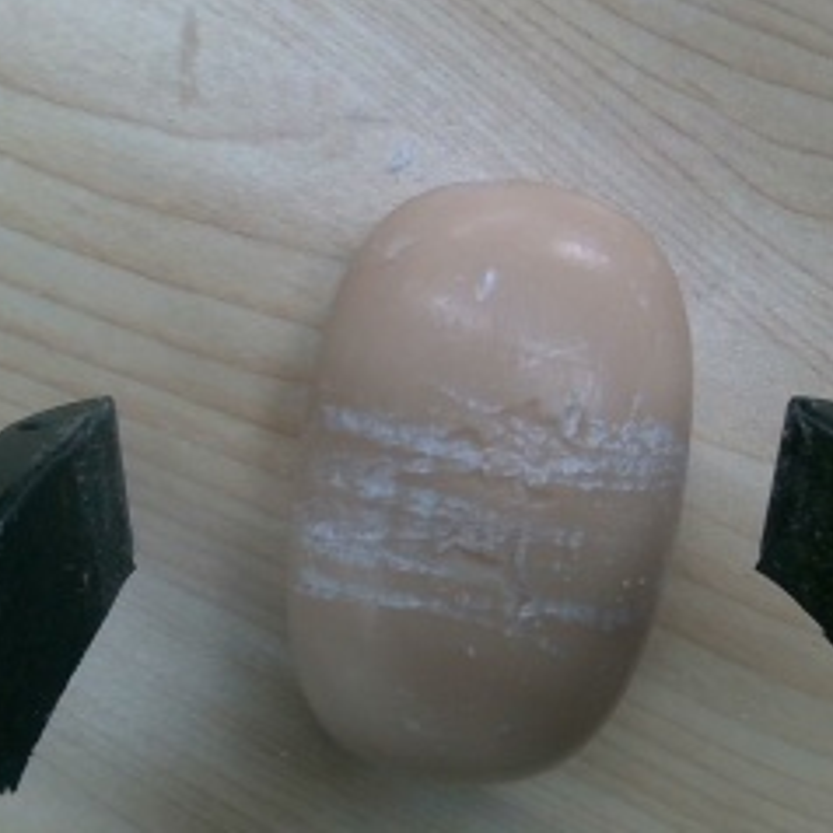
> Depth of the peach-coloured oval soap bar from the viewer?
10.5 cm.
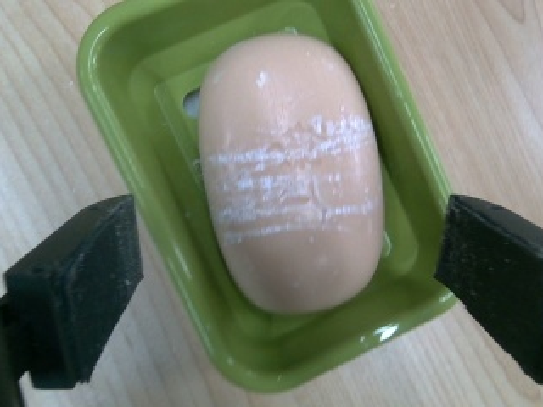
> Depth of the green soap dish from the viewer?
12.3 cm.
